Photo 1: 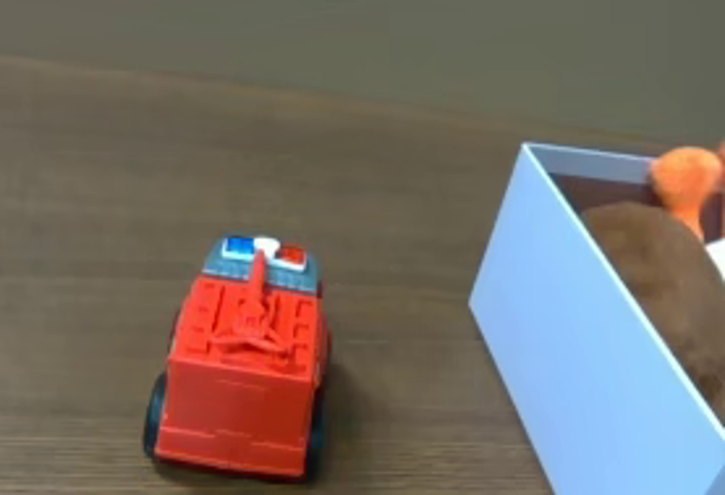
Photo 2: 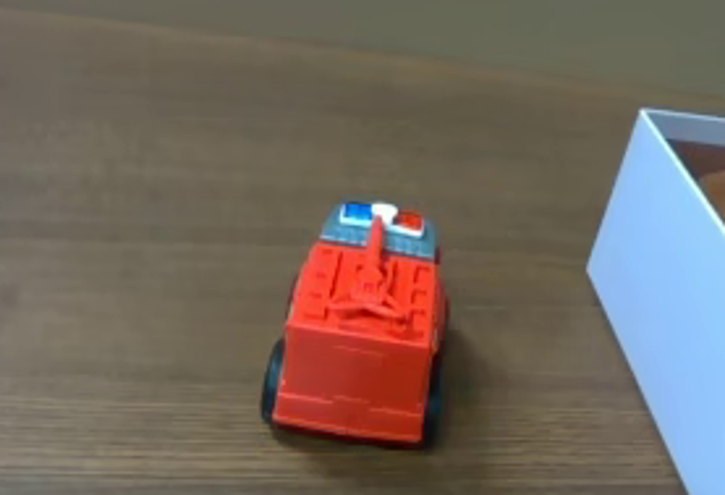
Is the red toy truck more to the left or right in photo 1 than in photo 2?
left
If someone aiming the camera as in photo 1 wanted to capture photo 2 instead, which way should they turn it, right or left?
left
